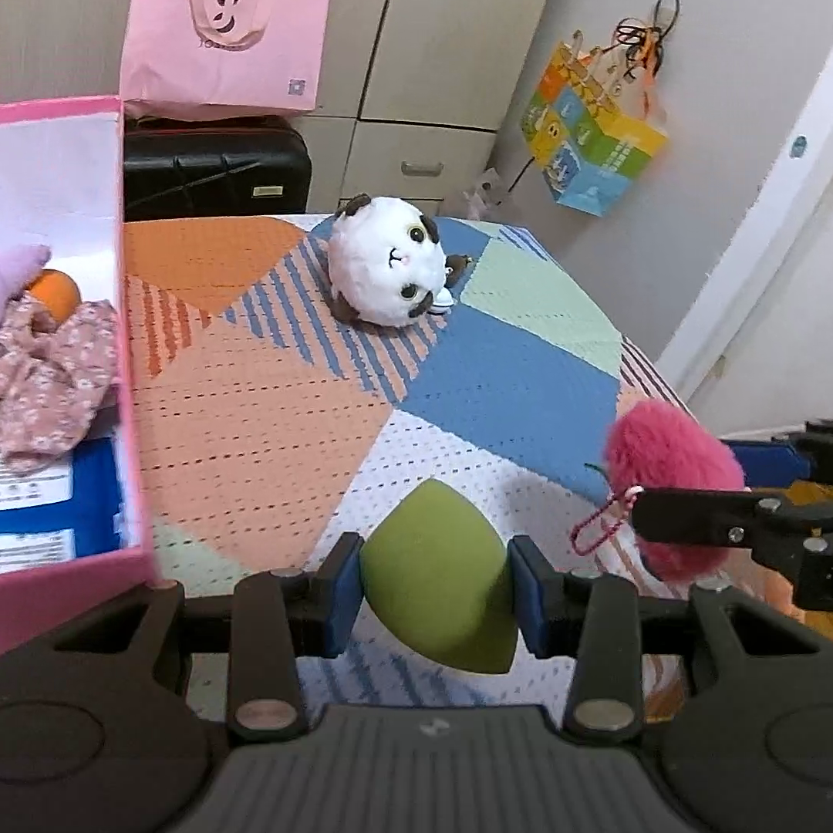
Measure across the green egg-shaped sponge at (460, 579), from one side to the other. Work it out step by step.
Real size ≈ 3.6 cm
Edges: (400, 640), (501, 539)
Size in pixels = √((501 - 400)² + (640 - 539)²) = 143 px
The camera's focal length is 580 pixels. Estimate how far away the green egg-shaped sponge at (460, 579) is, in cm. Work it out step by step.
Depth = focal length × real size / size in pixels = 580 × 3.6 / 143 = 14.6 cm
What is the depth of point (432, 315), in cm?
37.4
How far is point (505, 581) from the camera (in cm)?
14.0
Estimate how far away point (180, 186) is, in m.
0.755
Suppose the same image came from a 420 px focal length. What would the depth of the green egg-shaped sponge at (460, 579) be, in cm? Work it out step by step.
Depth = focal length × real size / size in pixels = 420 × 3.6 / 143 = 10.6 cm
